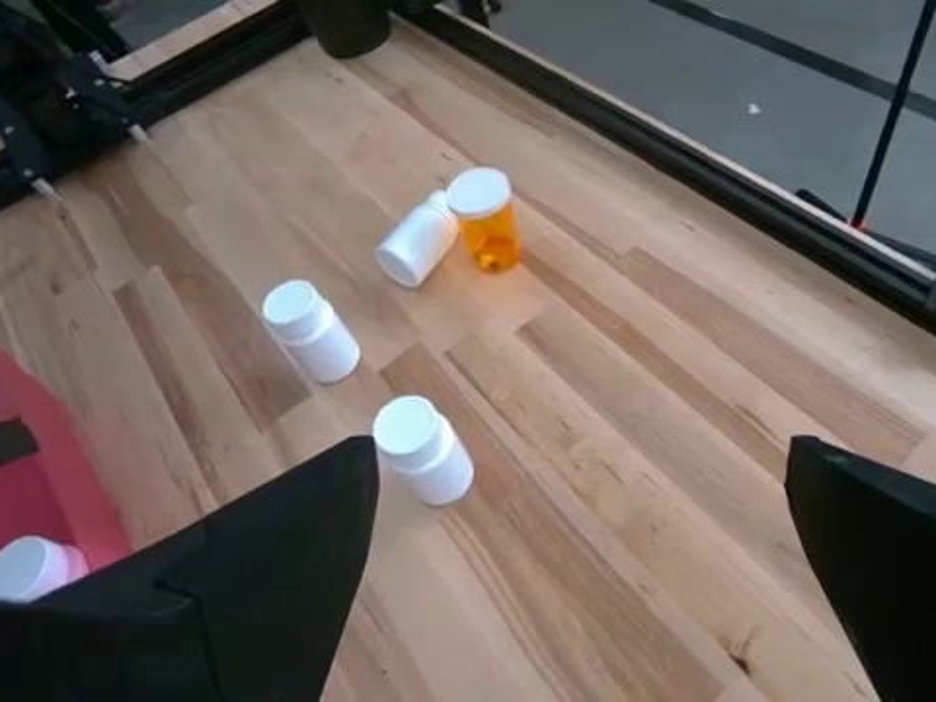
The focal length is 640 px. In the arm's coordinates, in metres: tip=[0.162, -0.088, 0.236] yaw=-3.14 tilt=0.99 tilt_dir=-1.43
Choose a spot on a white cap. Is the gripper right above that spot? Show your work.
White cap: pixel (478, 192)
Spot straight below the gripper: (660, 677)
Offset right in the picture ≈ -0.088 m
Offset up in the picture ≈ 0.292 m
Picture right, in the arm's axes = (cos(yaw), sin(yaw)) = (cos(-3.14), sin(-3.14)) = (-1.000, -0.002)
Picture up, in the arm's axes = (-sin(yaw), cos(yaw)) = (0.002, -1.000)
Move = offset right × picture right + offset up × picture up = -0.088 × (-1.000, -0.002) + 0.292 × (0.002, -1.000) = (0.089, -0.292) m
Goal = tip + move = (0.162, -0.088) + (0.089, -0.292) = (0.251, -0.380) m
Distance to move = √(0.089² + (-0.292)²) = 0.305 m
Lined up (within 0.02 m)? 0.305 ≥ 0.02, so no
